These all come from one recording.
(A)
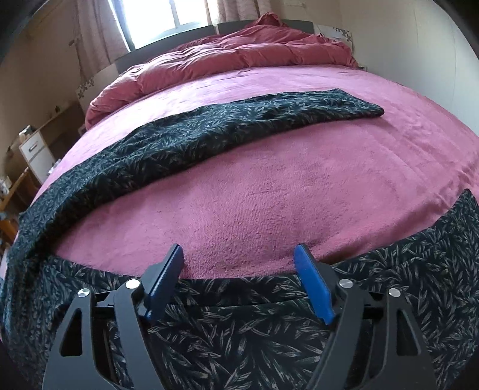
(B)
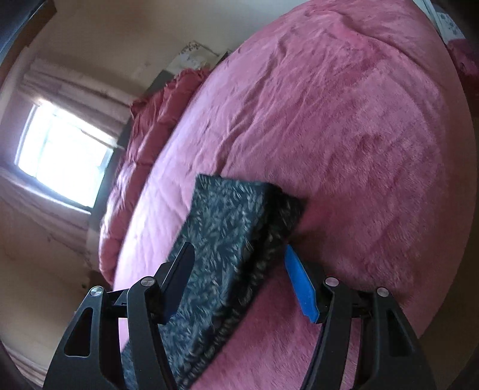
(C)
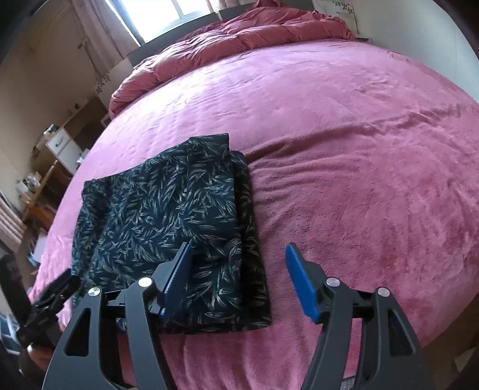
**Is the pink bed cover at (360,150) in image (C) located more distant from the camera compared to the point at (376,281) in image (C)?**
Yes

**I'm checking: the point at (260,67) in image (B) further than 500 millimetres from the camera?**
No

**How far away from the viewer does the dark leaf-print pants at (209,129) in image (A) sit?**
Around 210 millimetres

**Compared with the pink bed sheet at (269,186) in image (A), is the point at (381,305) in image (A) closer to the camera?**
Yes

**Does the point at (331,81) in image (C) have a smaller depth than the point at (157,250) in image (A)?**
No

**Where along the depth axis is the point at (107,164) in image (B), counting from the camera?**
Around 1510 millimetres

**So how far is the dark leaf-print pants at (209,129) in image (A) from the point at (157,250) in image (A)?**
Around 151 millimetres

